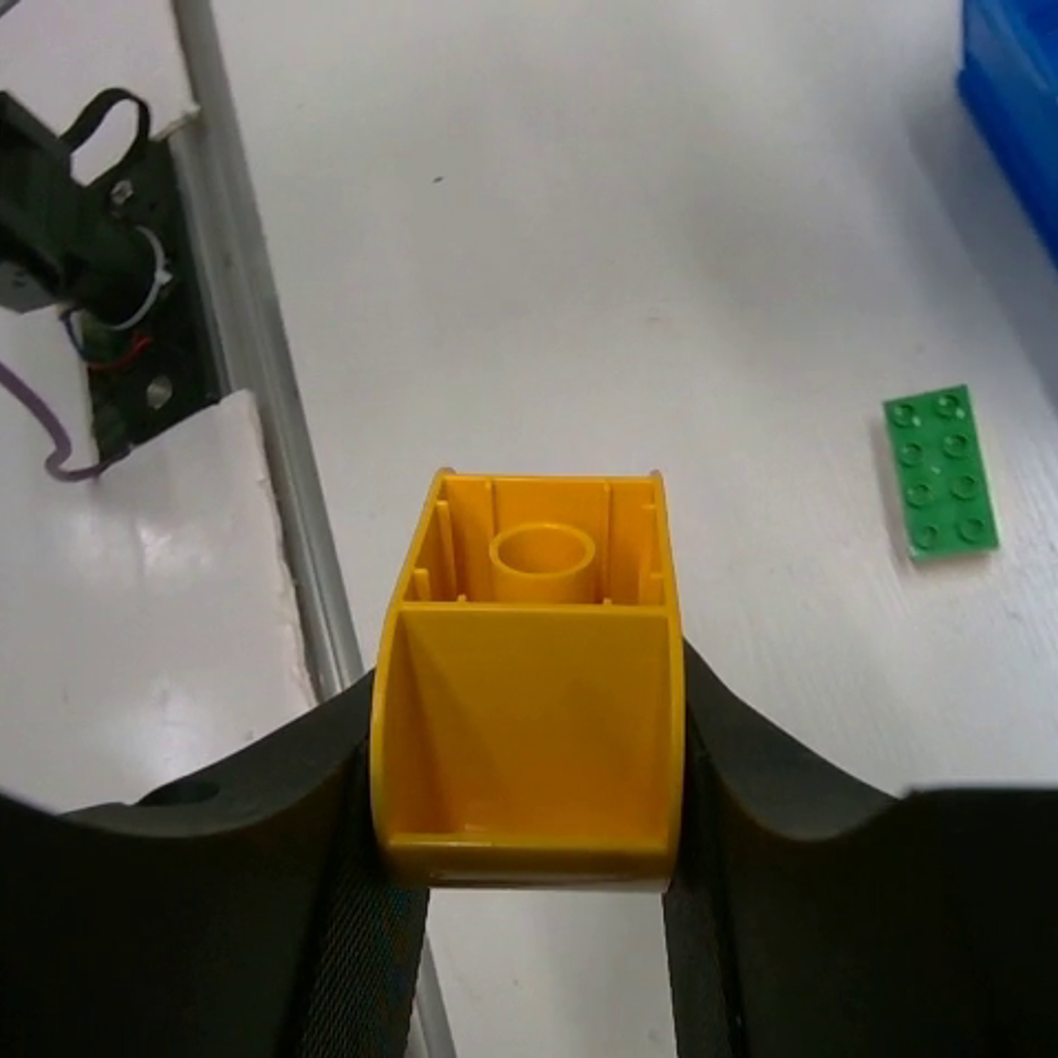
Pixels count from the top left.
the yellow plastic brick depth (from camera) (cm): 9.7
the yellow plastic brick real width (cm): 3.4
